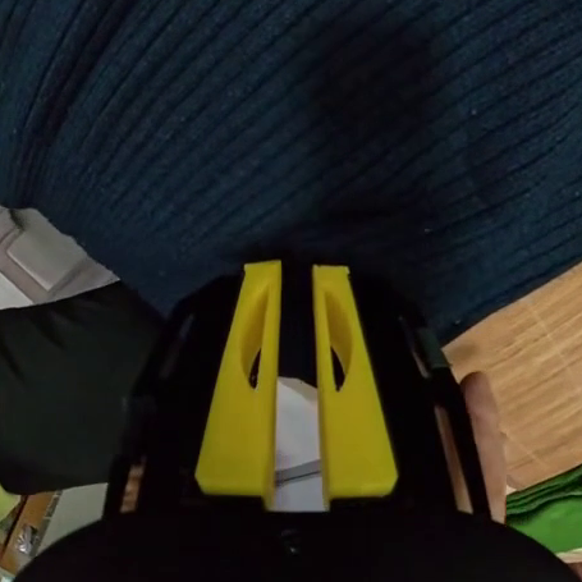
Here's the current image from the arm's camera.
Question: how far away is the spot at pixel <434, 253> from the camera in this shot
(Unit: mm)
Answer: 165 millimeters

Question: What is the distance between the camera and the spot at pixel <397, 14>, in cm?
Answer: 9.8 centimeters

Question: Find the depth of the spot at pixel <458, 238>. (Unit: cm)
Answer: 15.7 centimeters

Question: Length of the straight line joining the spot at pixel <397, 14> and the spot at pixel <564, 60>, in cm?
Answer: 6.9 centimeters

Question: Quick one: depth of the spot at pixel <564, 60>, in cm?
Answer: 9.4 centimeters

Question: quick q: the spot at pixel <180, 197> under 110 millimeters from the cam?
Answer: no

